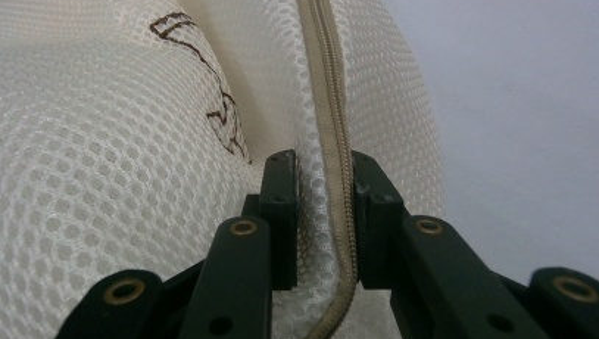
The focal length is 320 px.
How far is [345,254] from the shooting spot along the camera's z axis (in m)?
0.084

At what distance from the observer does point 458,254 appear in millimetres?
61

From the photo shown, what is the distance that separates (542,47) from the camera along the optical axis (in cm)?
16.8

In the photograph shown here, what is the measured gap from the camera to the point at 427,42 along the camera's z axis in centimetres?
18.0

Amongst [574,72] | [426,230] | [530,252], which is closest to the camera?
[426,230]

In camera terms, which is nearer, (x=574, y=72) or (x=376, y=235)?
(x=376, y=235)

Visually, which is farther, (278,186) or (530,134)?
(530,134)

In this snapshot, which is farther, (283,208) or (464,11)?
(464,11)

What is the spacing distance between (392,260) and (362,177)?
0.023m

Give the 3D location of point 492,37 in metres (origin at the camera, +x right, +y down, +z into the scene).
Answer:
(0.107, -0.073, 0.175)

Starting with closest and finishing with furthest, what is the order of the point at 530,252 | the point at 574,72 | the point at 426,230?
1. the point at 426,230
2. the point at 530,252
3. the point at 574,72

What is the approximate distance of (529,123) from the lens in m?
0.151

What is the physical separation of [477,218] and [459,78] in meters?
0.076

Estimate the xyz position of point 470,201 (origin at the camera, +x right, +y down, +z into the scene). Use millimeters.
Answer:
(75, 14, 139)

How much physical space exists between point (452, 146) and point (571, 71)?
7.5 cm

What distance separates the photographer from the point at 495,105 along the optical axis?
157 millimetres

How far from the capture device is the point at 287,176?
8.6cm

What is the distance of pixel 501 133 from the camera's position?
5.93 inches

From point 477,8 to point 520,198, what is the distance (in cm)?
11.8

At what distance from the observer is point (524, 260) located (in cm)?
12.6

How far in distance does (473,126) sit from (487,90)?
2.3cm

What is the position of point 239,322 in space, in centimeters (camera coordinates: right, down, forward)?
(-0.9, 2.2, 4.7)

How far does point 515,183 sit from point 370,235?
3.98 inches
